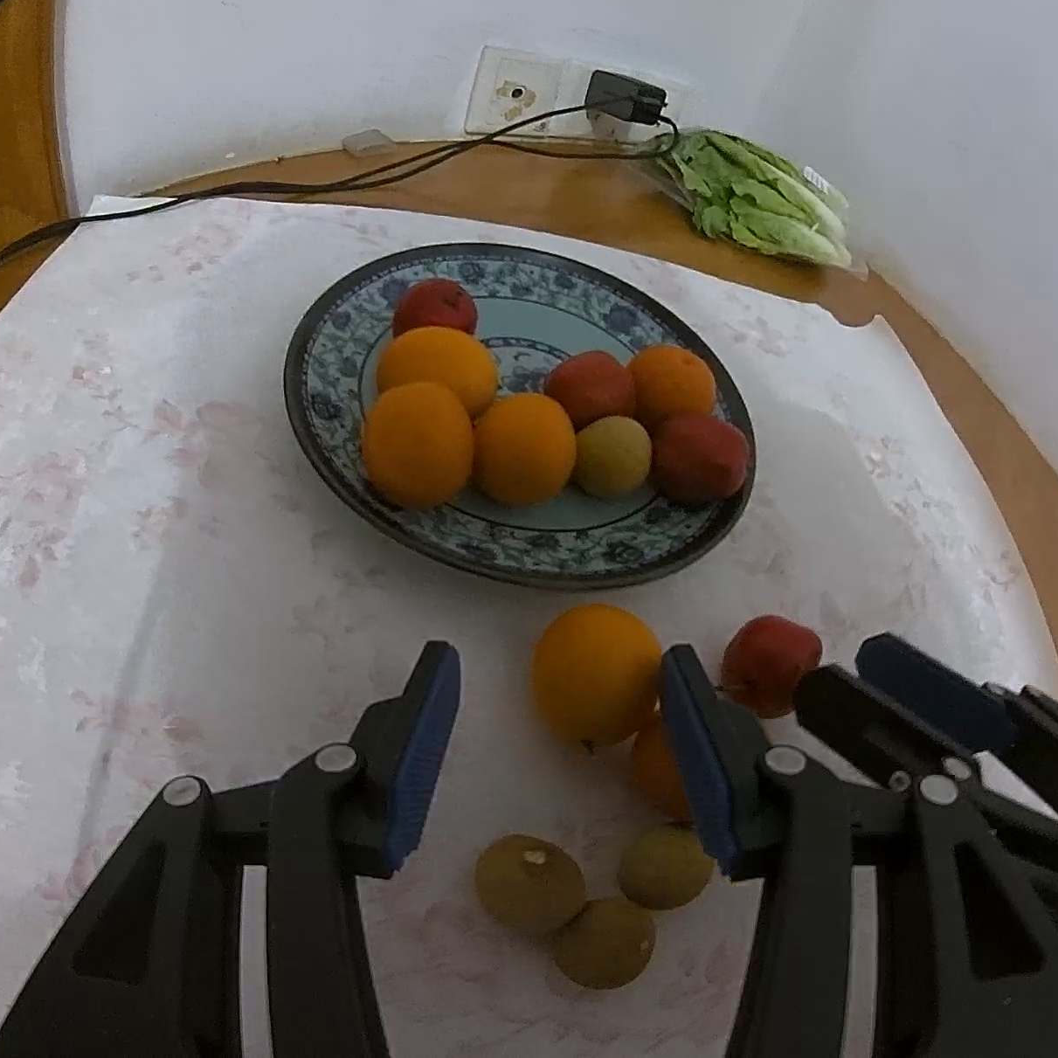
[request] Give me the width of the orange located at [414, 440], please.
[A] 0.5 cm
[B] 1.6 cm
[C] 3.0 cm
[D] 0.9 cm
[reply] [C] 3.0 cm
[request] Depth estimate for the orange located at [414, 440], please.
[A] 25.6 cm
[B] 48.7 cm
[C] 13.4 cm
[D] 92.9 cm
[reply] [C] 13.4 cm
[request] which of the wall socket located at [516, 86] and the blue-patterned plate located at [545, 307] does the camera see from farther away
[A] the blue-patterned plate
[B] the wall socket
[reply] [B] the wall socket
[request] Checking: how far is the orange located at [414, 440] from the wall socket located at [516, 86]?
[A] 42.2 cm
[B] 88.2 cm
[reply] [A] 42.2 cm
